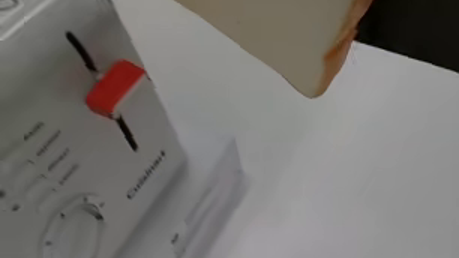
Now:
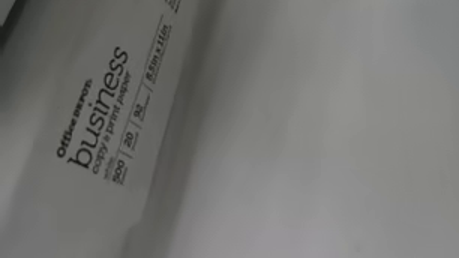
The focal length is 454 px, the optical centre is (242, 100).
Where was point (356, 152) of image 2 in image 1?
out of view
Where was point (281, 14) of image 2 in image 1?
[227, 257]
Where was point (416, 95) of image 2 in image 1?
out of view
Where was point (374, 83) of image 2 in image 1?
out of view
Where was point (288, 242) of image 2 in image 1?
out of view
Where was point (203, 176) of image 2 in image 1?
out of view
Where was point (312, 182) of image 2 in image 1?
out of view
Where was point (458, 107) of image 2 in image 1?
out of view
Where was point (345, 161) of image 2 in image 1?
out of view
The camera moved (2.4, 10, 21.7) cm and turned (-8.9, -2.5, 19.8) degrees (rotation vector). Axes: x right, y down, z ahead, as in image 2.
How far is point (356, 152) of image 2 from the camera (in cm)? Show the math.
Match in image 1: out of view, so can't triangulate
Depth: about 14.8 cm
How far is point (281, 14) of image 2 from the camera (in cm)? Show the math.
Match in image 1: (227, 257)
Lens distortion: small
Corrected for the turn = (227, 257) rotated by (8.9, 2.5, -19.8) degrees = (287, 176)
Parallax in y = 176 - 14 = 162 px
Pixels from centre = 176 - 100 = 76 px
Depth = (focal length * move down - pixels from centre * move ahead) / parallax = (454 * 10 - 76 * 21.7) / 162 = (4540 - 1649.2) / 162 = 2890.8 / 162 = 17.8 cm
